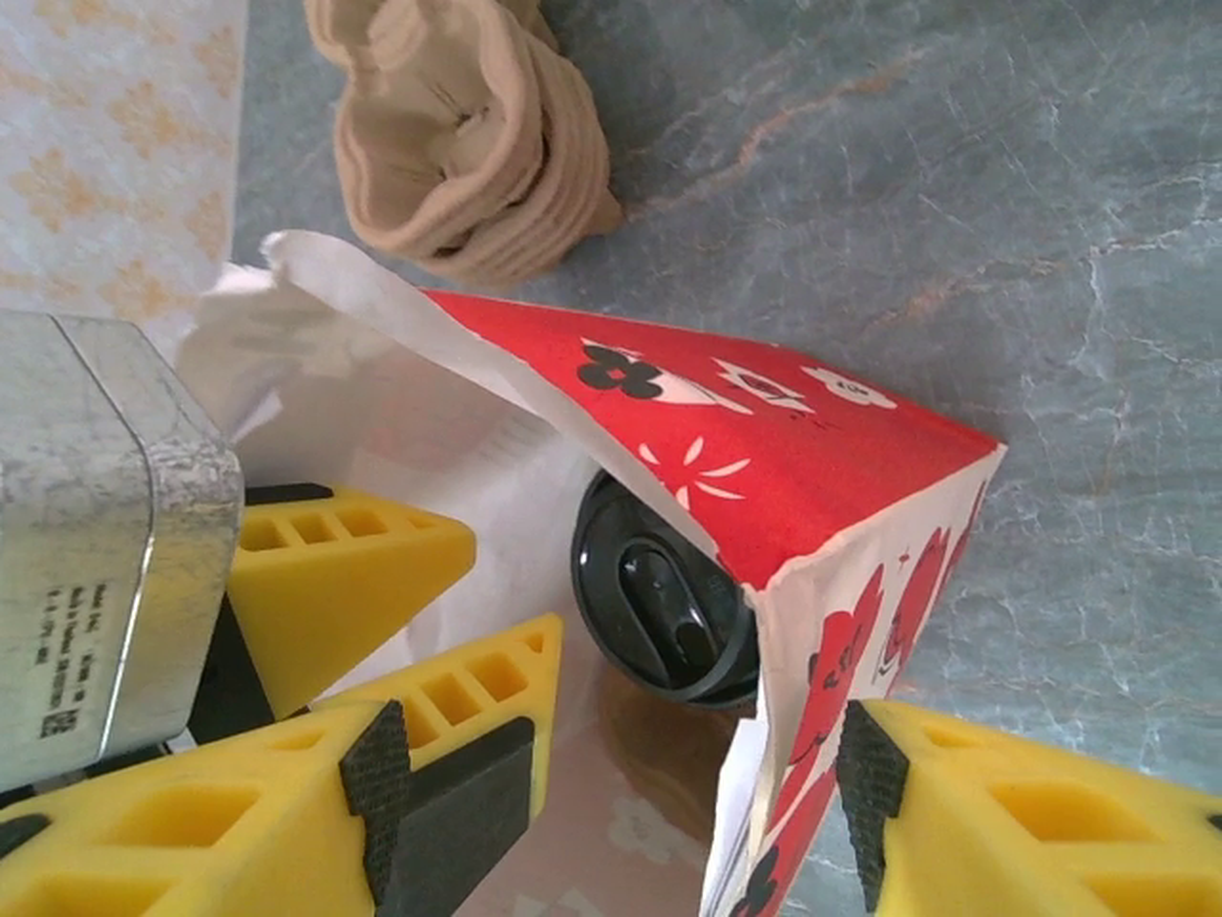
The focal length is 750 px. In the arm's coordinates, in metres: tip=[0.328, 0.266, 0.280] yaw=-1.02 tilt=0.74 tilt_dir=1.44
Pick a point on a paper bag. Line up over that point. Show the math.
Paper bag: pixel (447, 405)
Spot straight below the gripper: (981, 530)
Offset right in the picture ≈ -0.104 m
Offset up in the picture ≈ 0.046 m
Picture right, in the arm's axes = (cos(yaw), sin(yaw)) = (cos(-1.02), sin(-1.02)) = (0.523, -0.852)
Picture up, in the arm's axes = (-sin(yaw), cos(yaw)) = (0.852, 0.523)
Move = offset right × picture right + offset up × picture up = -0.104 × (0.523, -0.852) + 0.046 × (0.852, 0.523) = (-0.015, 0.113) m
Target = tip + move = (0.328, 0.266) + (-0.015, 0.113) = (0.313, 0.379) m
Length of the move = √((-0.015)² + 0.113²) = 0.114 m
Lined up already (within 0.02 m)? 0.114 ≥ 0.02, so no
